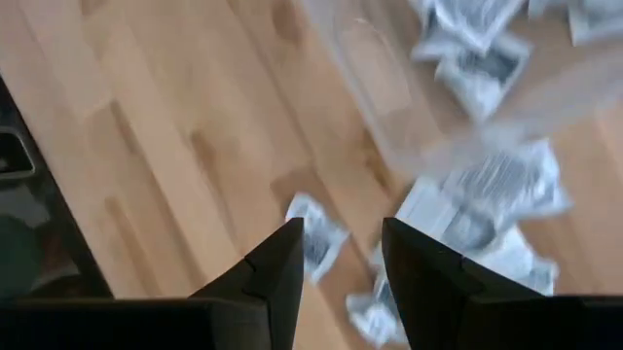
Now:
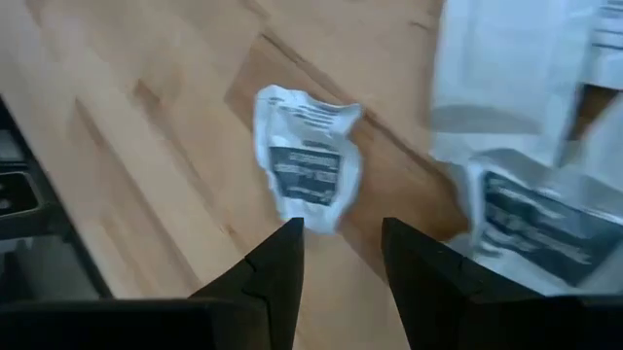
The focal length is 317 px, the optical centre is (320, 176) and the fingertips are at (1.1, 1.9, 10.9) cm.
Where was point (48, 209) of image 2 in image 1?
[39, 175]
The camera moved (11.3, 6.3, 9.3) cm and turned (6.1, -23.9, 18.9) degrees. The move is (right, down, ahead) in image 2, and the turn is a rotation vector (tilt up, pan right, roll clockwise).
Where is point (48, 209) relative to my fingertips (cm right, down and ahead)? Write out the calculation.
Match in image 1: (39, 175)
Lens distortion: small
With the camera's turn undone = (39, 175) rotated by (-6.1, 23.9, -18.9) degrees = (231, 260)
Disparity in x = 231 - 48 = 183 px
Pixels from centre = 231 - 320 = -89 px
Depth = (focal length * move right - pixels from centre * move ahead) / disparity = (317 * 11.3 - (-89) * 9.3) / 183 = (3582.1 - (-827.7)) / 183 = 4409.8 / 183 = 24.1 cm
Right of the camera: about -21.0 cm
Down from the camera: about 2.6 cm
Offset = (right, down, depth) - fingertips = (-21.0, 2.6, 24.1) - (1.1, 1.9, 10.9) = (-22.1, 0.7, 13.2) cm
Would closing now pinch that exact spot? no
